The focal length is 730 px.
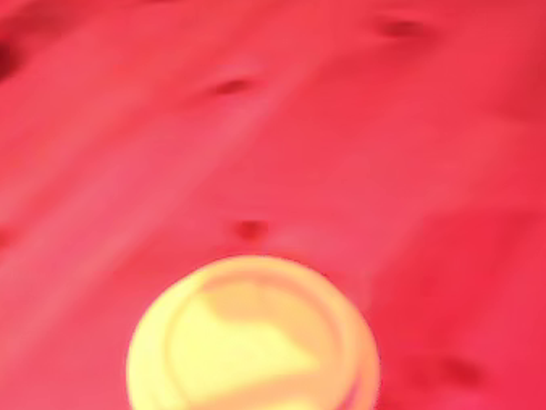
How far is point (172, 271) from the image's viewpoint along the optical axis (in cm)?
30.3

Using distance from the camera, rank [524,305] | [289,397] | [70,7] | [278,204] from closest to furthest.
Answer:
[289,397] < [524,305] < [278,204] < [70,7]

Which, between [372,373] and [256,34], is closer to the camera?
[372,373]

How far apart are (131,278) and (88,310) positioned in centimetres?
2.3

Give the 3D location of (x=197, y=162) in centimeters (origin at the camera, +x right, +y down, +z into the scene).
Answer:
(-3.6, -2.1, 35.1)

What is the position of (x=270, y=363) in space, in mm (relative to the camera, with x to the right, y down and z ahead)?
(0, 21, 97)

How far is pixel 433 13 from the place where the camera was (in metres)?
0.443

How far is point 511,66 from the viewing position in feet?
1.336

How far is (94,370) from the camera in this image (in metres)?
0.269

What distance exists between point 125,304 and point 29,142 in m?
0.115

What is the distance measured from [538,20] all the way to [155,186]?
248 mm

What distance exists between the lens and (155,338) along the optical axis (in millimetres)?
100

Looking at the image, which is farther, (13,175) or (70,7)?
(70,7)

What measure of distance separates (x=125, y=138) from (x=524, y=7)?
24.9 cm

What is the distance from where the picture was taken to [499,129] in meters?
0.371

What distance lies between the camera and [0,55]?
1.341 feet

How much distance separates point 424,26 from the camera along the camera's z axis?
434 mm

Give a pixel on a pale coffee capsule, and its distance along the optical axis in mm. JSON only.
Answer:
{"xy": [254, 376], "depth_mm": 96}
